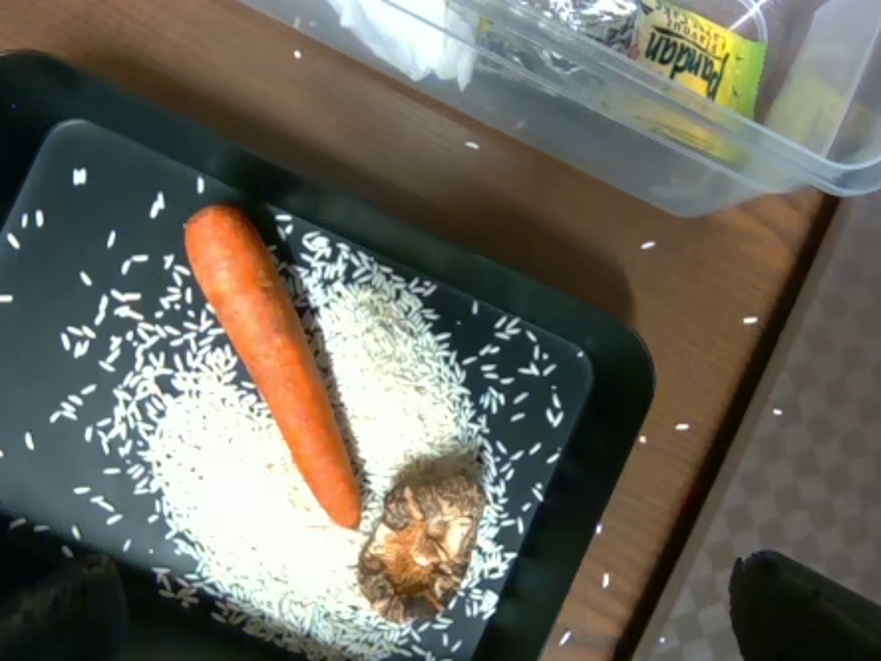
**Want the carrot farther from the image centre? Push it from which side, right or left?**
right

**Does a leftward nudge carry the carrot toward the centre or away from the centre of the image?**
away from the centre

